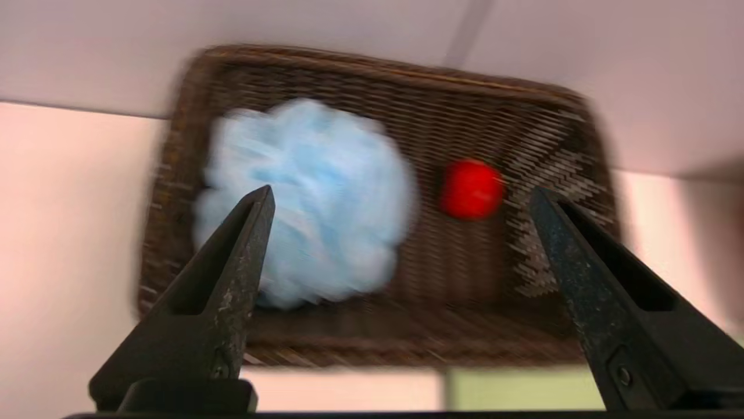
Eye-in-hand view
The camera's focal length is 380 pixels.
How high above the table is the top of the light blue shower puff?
around 13.1 cm
